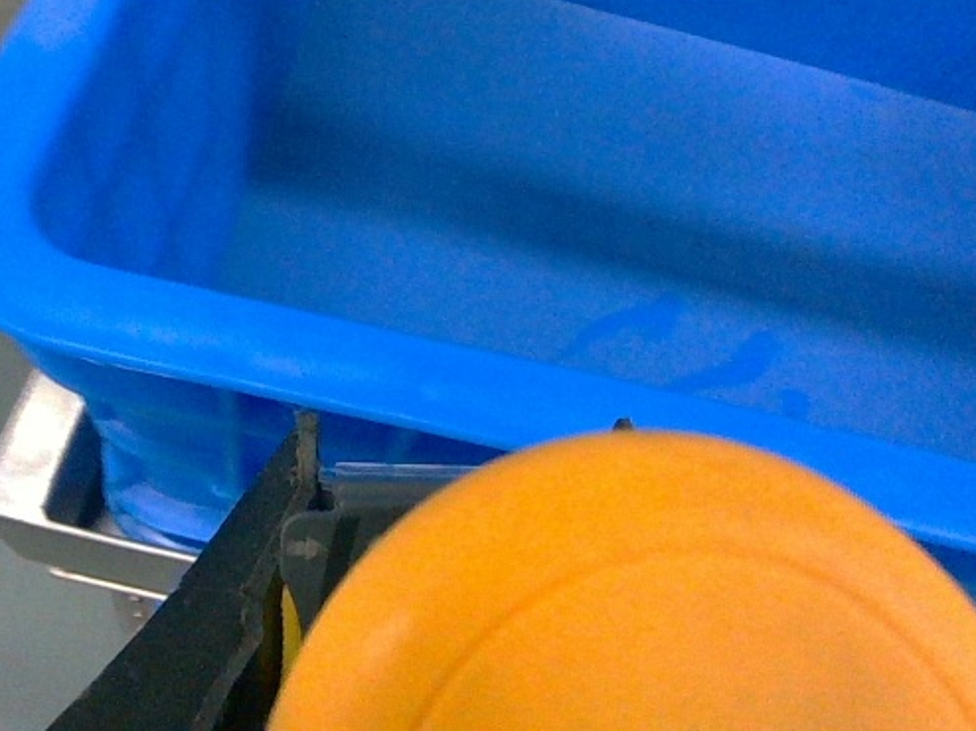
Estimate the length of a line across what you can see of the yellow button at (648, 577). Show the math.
Physical size ≈ 4.7 cm
Edge pixels: (344, 577), (951, 577)
Size in pixels = 951 − 344 = 607 px
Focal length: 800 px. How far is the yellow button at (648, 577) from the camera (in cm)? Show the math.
Depth = focal length × physical size / size in pixels = 800 × 4.7 / 607 = 6.2 cm
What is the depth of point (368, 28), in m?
0.38
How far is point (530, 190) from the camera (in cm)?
35.3
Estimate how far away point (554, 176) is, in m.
0.36
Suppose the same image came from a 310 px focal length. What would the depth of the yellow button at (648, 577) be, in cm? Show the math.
Depth = focal length × physical size / size in pixels = 310 × 4.7 / 607 = 2.4 cm
